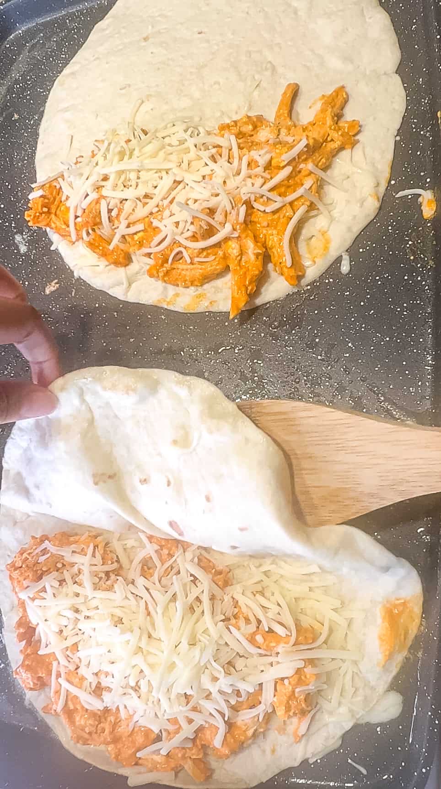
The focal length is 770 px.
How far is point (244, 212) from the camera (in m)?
0.38
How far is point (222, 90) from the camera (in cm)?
40.5
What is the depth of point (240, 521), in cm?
34.0
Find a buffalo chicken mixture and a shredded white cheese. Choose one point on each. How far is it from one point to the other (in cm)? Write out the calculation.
Buffalo chicken mixture: pixel (200, 194), depth ≈ 37.7 cm
Shredded white cheese: pixel (185, 633), depth ≈ 33.9 cm
Gap across the image ≈ 20.3 cm
Depth gap = 37.7 − 33.9 = 3.8 cm
Total distance = √(gap across the image² + depth gap²) = √(20.3² + 3.8²) = 20.7 cm
